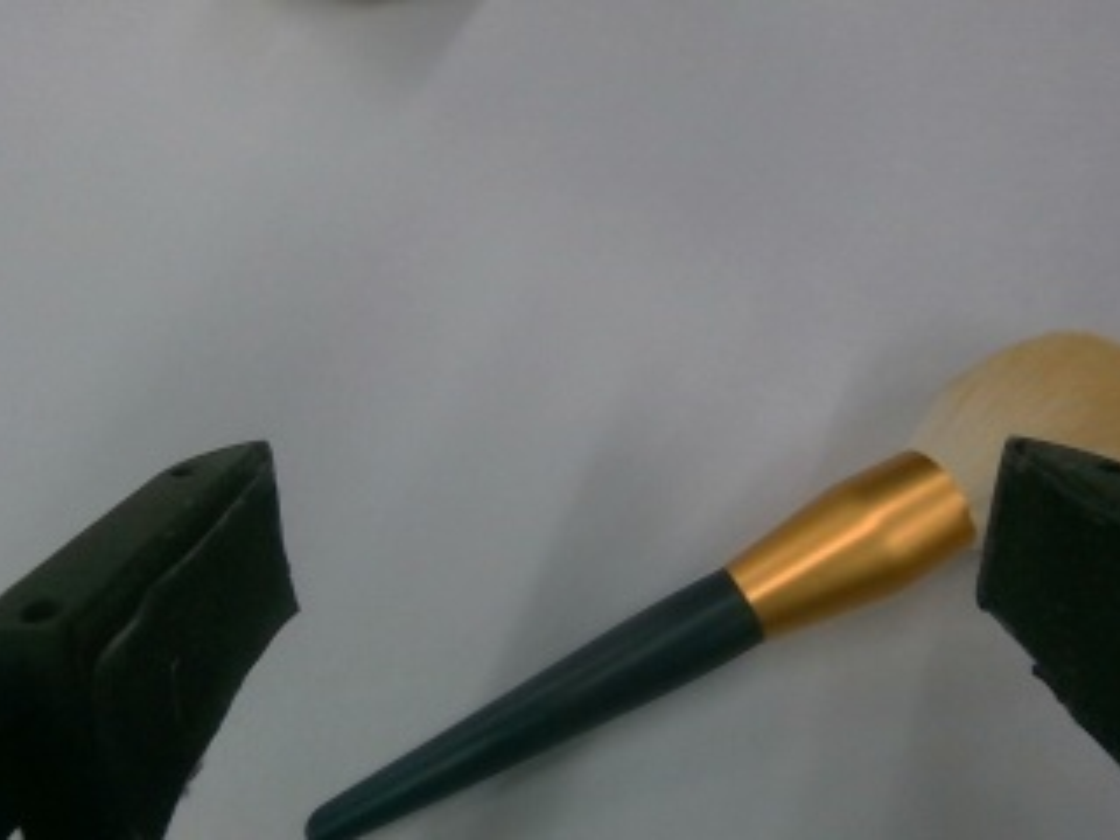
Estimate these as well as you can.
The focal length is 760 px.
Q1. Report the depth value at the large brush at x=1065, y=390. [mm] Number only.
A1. 141

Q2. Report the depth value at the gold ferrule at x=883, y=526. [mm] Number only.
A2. 147

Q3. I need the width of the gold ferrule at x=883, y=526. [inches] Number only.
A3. 0.8

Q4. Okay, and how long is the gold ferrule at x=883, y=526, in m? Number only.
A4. 0.045

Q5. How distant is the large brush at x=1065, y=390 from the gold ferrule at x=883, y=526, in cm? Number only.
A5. 4.2

